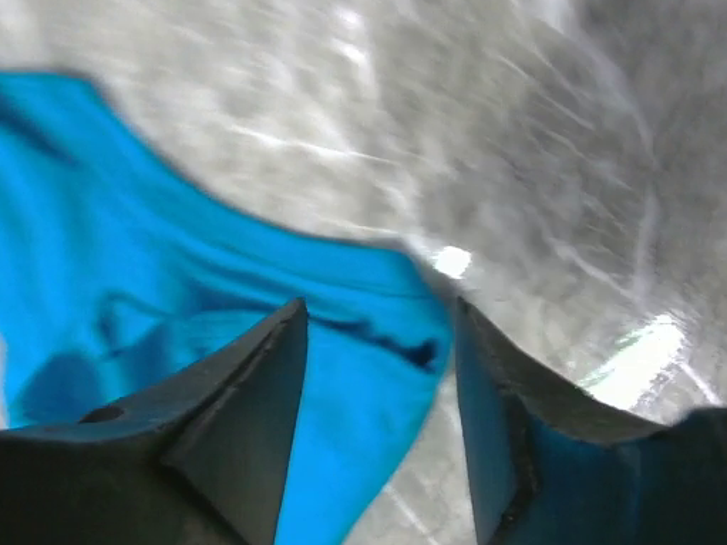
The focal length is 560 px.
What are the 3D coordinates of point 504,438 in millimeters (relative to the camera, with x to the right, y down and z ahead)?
(20, 23, 78)

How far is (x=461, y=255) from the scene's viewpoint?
16.8 centimetres

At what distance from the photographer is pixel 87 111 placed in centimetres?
22.2

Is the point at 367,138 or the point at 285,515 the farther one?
the point at 285,515

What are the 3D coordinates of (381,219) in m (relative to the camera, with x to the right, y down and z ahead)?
(0.006, -0.017, 0.177)

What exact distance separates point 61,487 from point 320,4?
146 millimetres

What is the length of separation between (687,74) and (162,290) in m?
0.20

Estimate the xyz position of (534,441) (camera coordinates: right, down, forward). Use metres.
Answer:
(0.019, 0.019, 0.063)

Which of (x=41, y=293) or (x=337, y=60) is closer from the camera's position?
(x=337, y=60)

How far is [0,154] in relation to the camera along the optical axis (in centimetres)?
25.0

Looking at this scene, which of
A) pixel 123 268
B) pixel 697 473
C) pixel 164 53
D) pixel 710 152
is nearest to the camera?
pixel 697 473

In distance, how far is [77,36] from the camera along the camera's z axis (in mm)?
214

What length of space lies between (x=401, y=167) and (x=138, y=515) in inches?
4.93

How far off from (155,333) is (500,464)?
7.86 inches

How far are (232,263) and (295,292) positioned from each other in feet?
0.09

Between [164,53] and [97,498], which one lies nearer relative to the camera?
[97,498]

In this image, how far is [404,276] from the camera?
0.592ft

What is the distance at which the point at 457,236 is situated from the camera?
166mm

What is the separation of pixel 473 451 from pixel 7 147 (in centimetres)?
23.6

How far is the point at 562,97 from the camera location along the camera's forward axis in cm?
13.7

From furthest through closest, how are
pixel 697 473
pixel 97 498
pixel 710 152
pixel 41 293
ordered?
pixel 41 293
pixel 710 152
pixel 97 498
pixel 697 473

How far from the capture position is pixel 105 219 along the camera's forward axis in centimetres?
24.1

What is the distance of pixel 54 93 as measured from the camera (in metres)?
0.22
